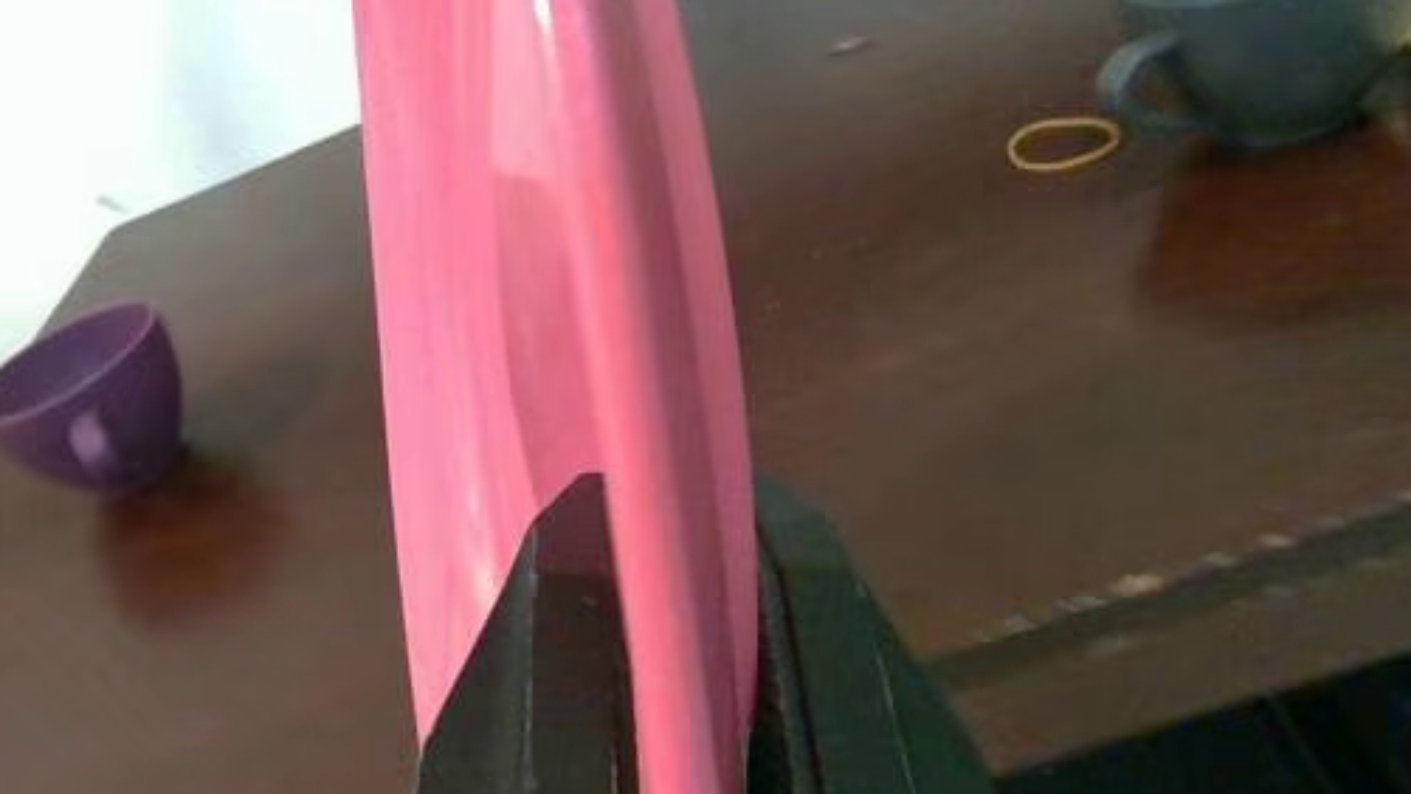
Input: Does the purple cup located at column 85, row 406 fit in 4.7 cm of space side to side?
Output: No.
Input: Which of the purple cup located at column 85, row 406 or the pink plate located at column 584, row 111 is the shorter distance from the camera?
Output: The pink plate.
